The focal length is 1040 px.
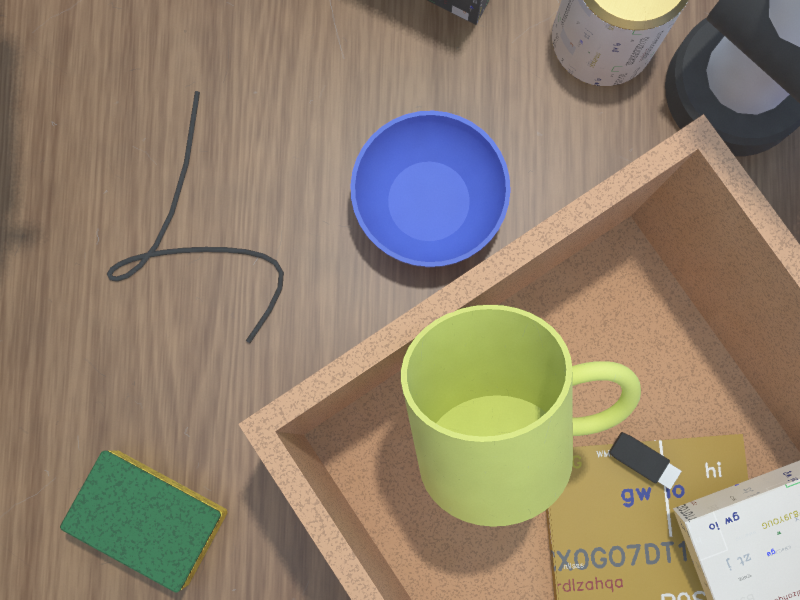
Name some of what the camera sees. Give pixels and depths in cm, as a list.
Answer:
- plug (644,460): 68.2 cm
- sponge (143,519): 67.2 cm

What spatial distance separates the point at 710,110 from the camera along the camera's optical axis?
2.321ft

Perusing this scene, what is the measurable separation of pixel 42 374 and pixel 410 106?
31.7 cm

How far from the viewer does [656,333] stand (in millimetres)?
719

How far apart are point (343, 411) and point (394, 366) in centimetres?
8.1

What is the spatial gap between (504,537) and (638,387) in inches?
7.97

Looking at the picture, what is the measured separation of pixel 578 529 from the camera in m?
0.69

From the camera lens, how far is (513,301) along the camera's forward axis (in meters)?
0.72

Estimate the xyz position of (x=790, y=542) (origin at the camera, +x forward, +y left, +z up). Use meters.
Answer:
(0.643, -0.240, -0.149)

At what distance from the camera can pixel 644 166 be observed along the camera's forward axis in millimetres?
563

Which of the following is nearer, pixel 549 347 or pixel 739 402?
pixel 549 347

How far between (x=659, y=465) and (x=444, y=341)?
20.7 centimetres

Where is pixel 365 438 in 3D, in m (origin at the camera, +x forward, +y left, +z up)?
(0.709, 0.023, -0.094)

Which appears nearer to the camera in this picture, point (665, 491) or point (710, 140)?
point (710, 140)

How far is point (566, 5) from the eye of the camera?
0.68 m

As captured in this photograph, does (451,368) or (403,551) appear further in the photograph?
(403,551)

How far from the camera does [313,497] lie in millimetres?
539

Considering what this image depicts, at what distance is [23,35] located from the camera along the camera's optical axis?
29.59 inches
